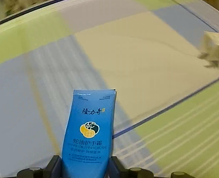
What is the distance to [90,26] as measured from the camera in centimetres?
29.8

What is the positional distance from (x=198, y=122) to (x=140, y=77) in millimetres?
82

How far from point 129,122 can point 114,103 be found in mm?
24

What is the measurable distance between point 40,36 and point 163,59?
0.186 metres

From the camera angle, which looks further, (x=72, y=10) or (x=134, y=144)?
(x=72, y=10)

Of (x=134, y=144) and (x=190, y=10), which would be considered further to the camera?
(x=190, y=10)

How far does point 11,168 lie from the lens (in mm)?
158

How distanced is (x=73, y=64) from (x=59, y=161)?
0.137 m

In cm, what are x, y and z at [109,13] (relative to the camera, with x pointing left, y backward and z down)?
(-0.2, -32.5, -13.1)

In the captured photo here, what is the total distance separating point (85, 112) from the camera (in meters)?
0.179

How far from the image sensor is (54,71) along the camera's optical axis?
23.8 centimetres

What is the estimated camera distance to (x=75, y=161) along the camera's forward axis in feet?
0.479

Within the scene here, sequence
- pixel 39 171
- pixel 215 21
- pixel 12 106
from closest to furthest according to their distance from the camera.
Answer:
1. pixel 39 171
2. pixel 12 106
3. pixel 215 21

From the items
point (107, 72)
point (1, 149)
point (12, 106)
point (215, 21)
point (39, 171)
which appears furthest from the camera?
point (215, 21)

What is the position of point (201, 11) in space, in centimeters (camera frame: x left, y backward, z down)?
(-18.2, -33.9, -15.5)

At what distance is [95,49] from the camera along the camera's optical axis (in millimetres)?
261

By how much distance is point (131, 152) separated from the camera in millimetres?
170

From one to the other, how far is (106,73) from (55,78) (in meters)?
0.060

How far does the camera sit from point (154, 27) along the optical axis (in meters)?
0.294

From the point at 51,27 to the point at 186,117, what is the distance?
242mm

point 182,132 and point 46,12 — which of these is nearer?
point 182,132

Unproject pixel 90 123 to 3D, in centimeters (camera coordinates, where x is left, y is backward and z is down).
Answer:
(1.7, -17.1, 3.0)

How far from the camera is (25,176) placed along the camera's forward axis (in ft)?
0.278
